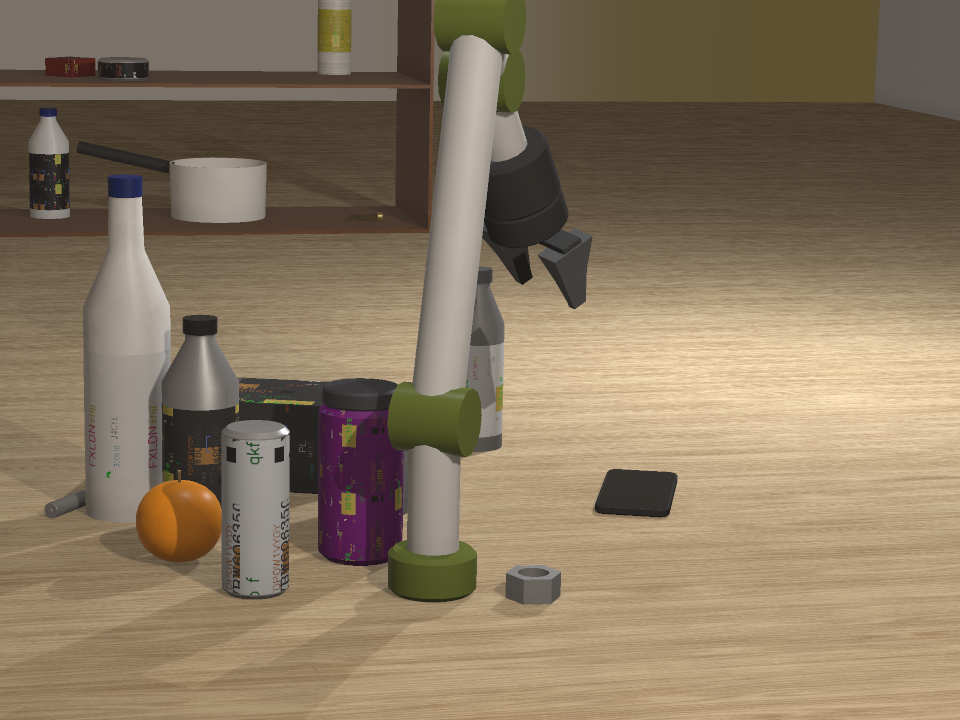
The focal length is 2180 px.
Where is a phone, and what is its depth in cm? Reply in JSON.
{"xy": [637, 493], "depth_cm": 202.3}
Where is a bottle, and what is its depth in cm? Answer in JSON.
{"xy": [124, 364], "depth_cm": 189.1}
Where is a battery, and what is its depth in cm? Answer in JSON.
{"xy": [65, 504], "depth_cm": 193.4}
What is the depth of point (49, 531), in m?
1.887
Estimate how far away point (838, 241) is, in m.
3.748
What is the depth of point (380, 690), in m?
1.514
